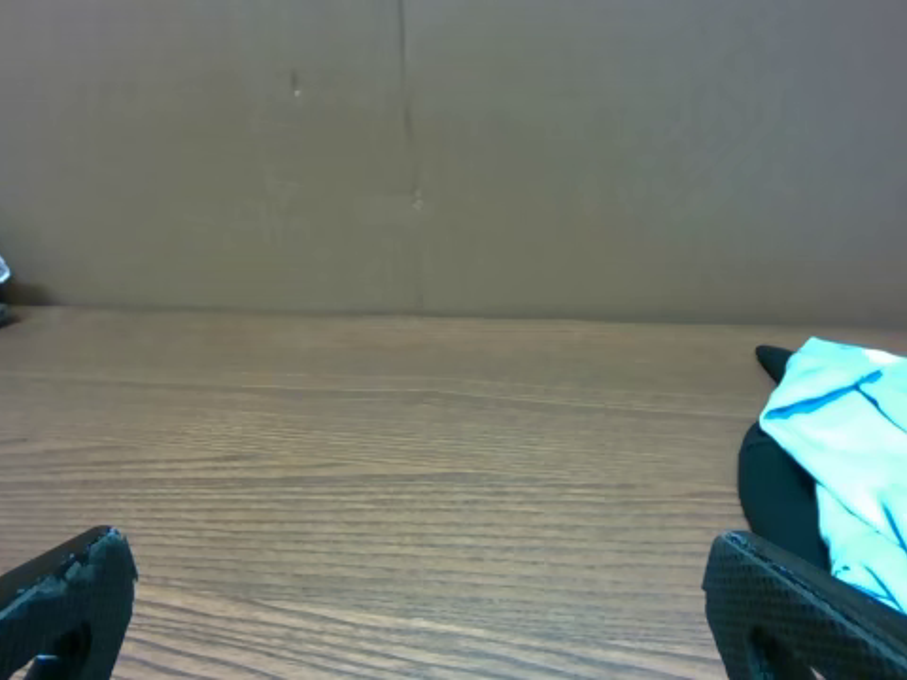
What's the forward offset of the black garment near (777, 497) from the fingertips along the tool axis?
about 21.6 centimetres
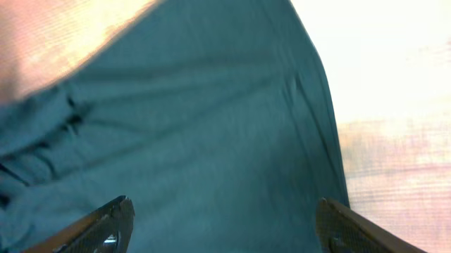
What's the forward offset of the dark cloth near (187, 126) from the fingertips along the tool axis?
about 15.7 centimetres
